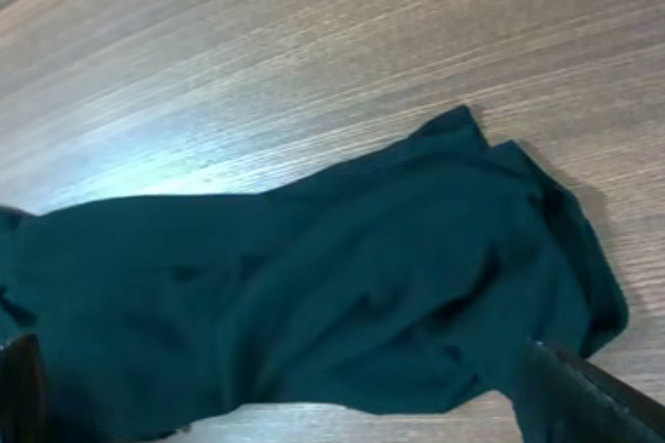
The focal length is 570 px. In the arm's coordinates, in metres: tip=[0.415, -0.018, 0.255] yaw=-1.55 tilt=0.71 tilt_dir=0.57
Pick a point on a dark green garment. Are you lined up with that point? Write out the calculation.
Dark green garment: pixel (353, 289)
Where the gripper would land, going straight down: (475, 284)
Error right in the image ≈ -0.073 m
Error up in the image ≈ -0.005 m
Image right, in the arm's axes = (cos(yaw), sin(yaw)) = (cos(-1.55), sin(-1.55)) = (0.021, -1.000)
Image up, in the arm's axes = (-sin(yaw), cos(yaw)) = (1.000, 0.021)
Move = error right * image right + error up * image up = -0.073 * (0.021, -1.000) + (-0.005) * (1.000, 0.021) = (-0.007, 0.073) m
New position = tip + move = (0.415, -0.018) + (-0.007, 0.073) = (0.408, 0.055) m
Length of the move = sqrt((-0.007)^2 + 0.073^2) = 0.073 m
Lined up (within 0.02 m)? 0.073 >= 0.02, so no
